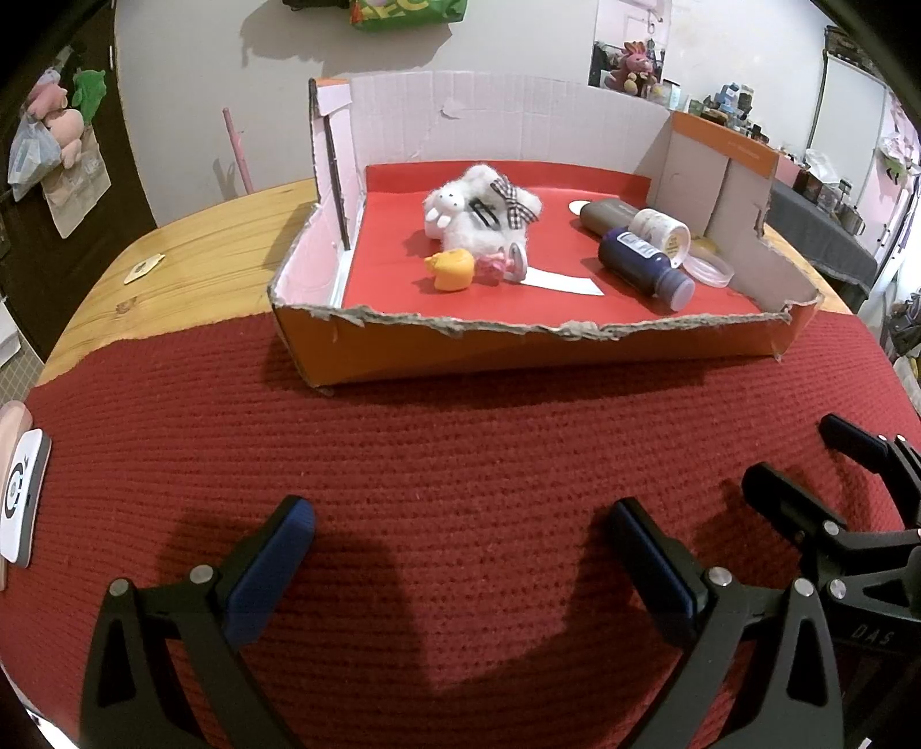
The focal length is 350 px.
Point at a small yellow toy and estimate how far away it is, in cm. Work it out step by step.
Position in the image: (451, 269)
Endpoints: (433, 275), (475, 265)
Size in the image = √((475 - 433)² + (275 - 265)²) = 43 px
Actual size ≈ 2.0 cm
Depth = focal length × actual size / size in the image = 350 × 2.0 / 43 = 16.3 cm
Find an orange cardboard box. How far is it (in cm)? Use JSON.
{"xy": [518, 345], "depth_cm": 10.8}
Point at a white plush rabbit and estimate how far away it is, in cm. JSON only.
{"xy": [480, 201], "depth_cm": 17.2}
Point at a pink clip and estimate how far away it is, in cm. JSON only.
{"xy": [492, 267], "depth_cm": 16.3}
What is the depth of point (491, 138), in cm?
22.6
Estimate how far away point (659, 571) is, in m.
0.070
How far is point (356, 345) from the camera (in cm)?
11.0
